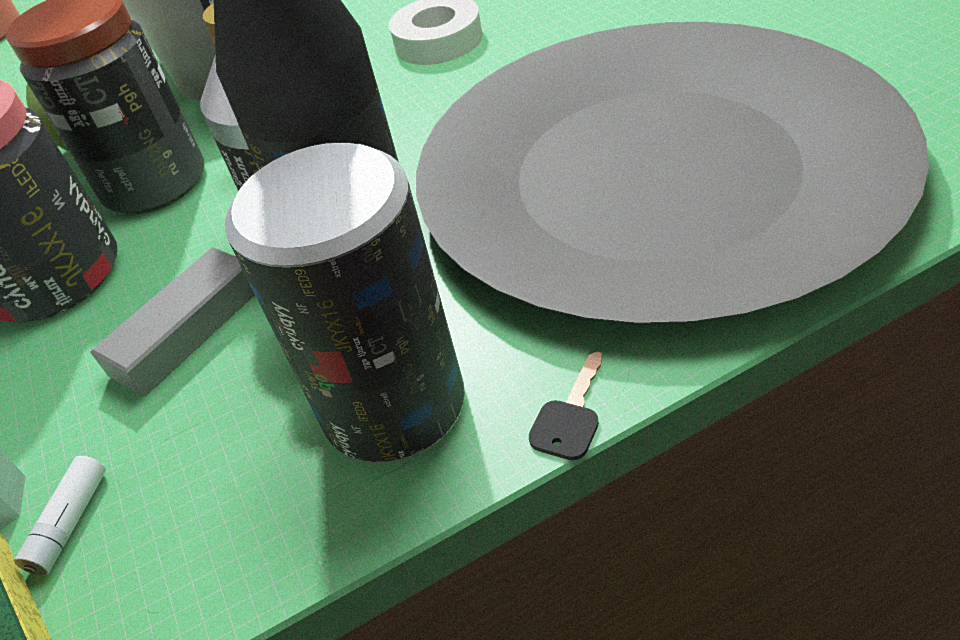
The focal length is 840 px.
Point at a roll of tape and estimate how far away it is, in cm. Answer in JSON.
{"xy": [436, 39], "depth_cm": 57.3}
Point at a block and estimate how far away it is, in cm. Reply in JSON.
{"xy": [174, 322], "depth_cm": 40.9}
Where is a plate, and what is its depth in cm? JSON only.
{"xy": [672, 171], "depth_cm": 45.5}
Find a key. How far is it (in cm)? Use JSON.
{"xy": [568, 419], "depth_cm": 35.3}
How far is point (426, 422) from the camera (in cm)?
34.3
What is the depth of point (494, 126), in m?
0.499
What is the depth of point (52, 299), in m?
0.449
